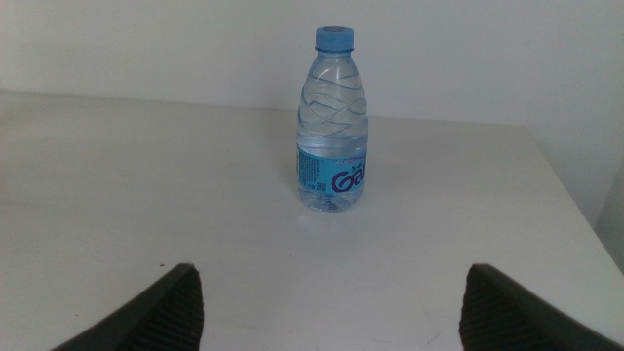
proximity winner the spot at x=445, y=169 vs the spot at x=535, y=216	The spot at x=535, y=216
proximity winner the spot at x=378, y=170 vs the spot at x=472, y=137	The spot at x=378, y=170
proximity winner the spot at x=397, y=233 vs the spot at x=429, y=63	The spot at x=397, y=233
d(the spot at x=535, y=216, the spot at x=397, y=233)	5.6 inches
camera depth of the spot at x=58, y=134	22.2 inches
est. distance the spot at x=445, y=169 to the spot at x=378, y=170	3.0 inches
